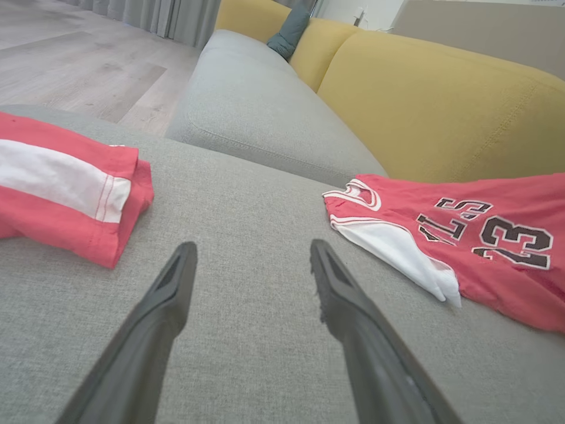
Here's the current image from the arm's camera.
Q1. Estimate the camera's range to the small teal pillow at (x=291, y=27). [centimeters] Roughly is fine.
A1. It's about 218 cm away.

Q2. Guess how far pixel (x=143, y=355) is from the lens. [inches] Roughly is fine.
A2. The camera is 2 in from pixel (x=143, y=355).

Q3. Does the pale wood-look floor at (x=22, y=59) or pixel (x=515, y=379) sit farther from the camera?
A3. The farther one is the pale wood-look floor at (x=22, y=59).

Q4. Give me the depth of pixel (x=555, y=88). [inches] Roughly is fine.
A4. It's about 24 in away.

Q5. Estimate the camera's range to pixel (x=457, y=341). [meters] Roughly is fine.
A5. Roughly 0.27 m.

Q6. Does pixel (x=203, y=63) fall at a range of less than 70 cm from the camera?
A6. no

